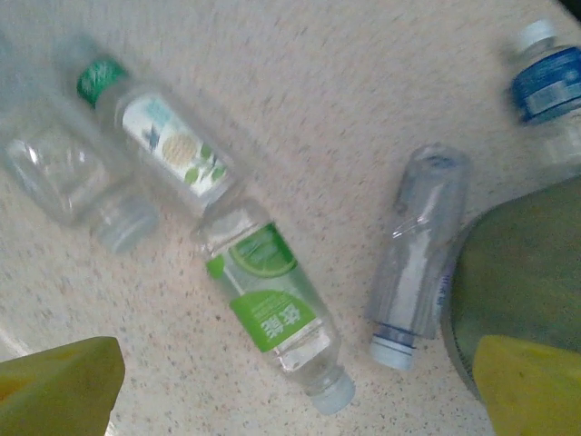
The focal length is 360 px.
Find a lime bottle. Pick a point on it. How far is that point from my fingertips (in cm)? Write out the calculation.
Where the fingertips would meet: pixel (297, 353), depth ≈ 9.3 cm
Lime bottle: pixel (275, 302), depth ≈ 23.5 cm
Ahead = object depth - fingertip depth = 23.5 - 9.3 = 14.2 cm
Right of the fingertips ≈ -1.2 cm
Down from the fingertips ≈ 1.9 cm
Distance = sqrt(ahead^2 + right^2 + down^2) = sqrt(14.2^2 + (-1.2)^2 + 1.9^2) = 14.4 cm
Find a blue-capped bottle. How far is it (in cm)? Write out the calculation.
Position in the image: (546, 86)
Edges: (545, 20), (545, 180)
Apparent span = 180 - 20 = 160 px
Actual span ≈ 15.4 cm
Distance = focal length * actual span / apparent span = 360 * 15.4 / 160 = 34.6 cm
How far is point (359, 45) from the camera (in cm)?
34.8
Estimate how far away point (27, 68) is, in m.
0.284
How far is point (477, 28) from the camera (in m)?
0.382
